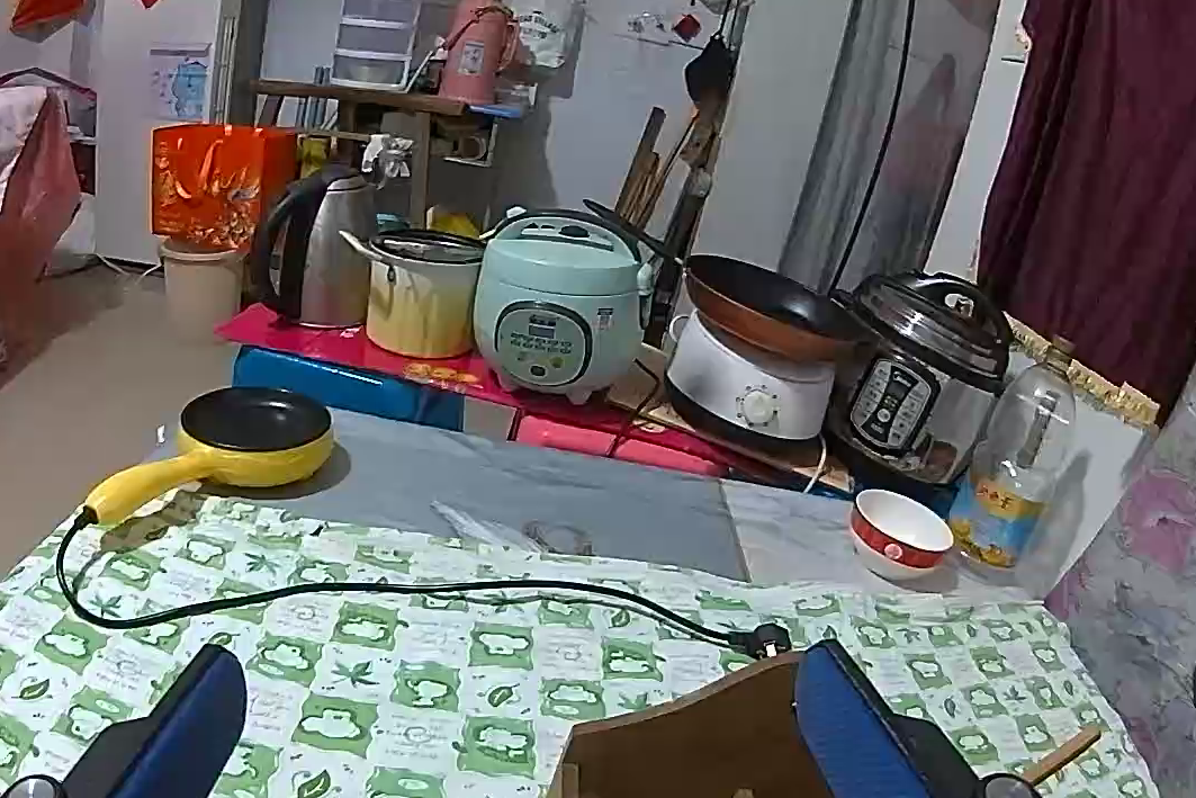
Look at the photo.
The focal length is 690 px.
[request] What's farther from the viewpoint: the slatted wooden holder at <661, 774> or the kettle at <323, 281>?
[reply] kettle
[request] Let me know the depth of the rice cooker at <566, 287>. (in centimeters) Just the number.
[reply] 78.7
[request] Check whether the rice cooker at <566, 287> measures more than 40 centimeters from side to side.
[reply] no
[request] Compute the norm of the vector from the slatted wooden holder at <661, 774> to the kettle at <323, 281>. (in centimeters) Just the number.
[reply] 85.7
